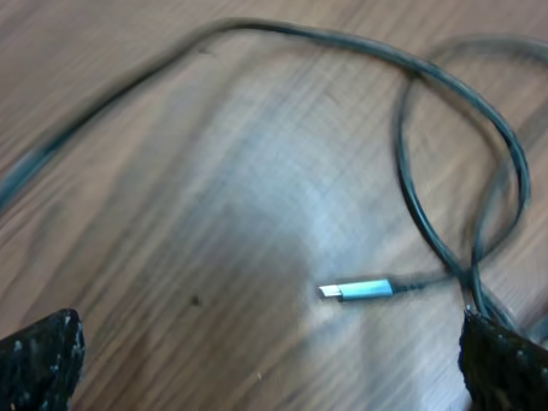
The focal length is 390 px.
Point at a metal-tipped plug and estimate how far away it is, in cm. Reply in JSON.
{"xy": [367, 289], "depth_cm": 17.8}
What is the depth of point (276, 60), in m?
0.196
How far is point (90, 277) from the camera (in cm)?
17.8
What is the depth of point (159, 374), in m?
0.171
